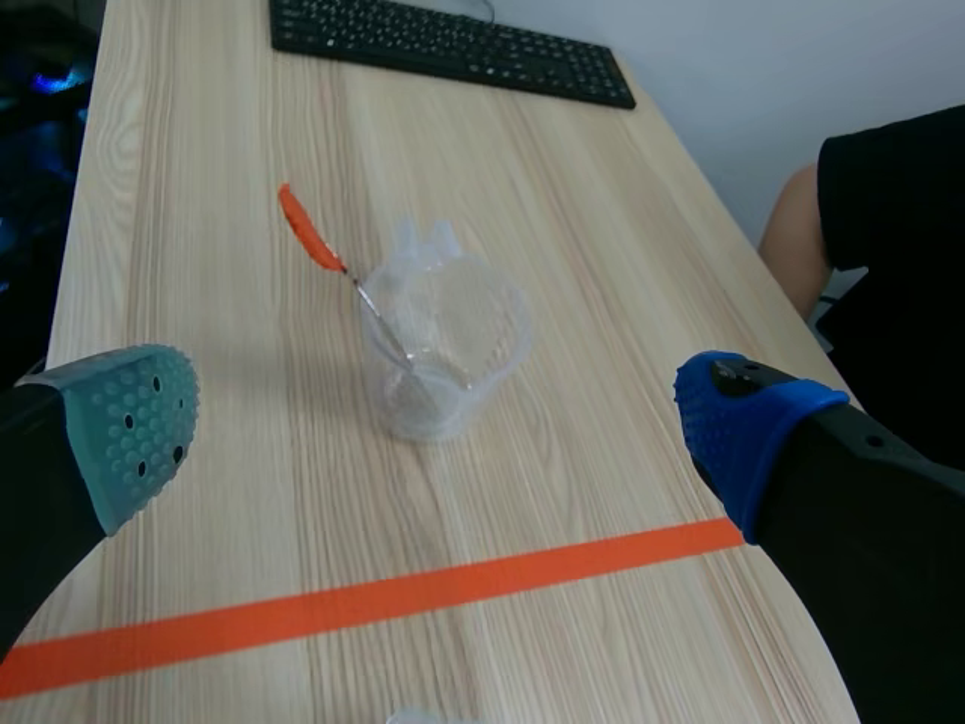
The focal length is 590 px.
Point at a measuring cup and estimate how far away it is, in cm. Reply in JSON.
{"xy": [457, 315], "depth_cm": 38.6}
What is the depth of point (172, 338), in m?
0.35
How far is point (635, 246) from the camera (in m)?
0.55
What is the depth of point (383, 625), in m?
0.29
